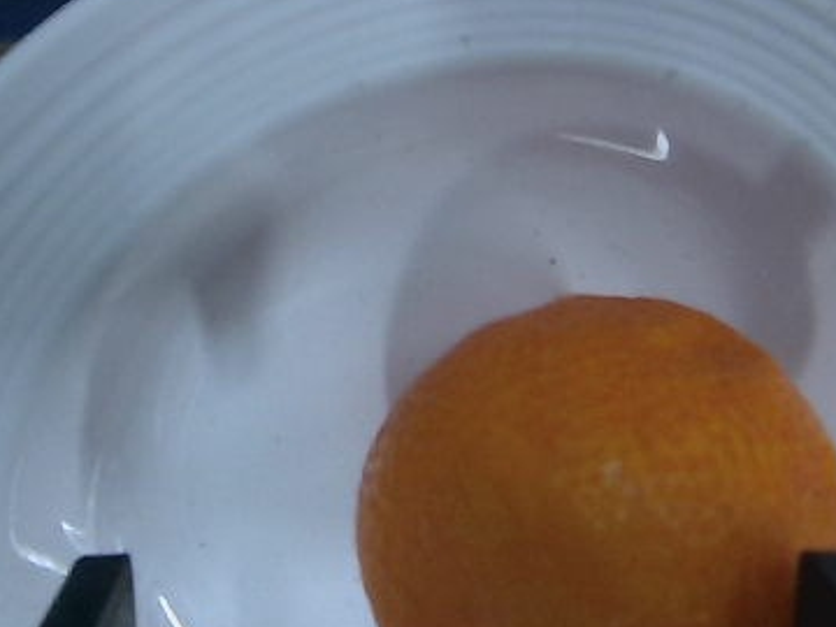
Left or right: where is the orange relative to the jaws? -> Right
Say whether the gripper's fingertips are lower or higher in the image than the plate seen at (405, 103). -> Lower
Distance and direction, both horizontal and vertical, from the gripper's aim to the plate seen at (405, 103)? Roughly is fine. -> Left 1 cm and up 7 cm
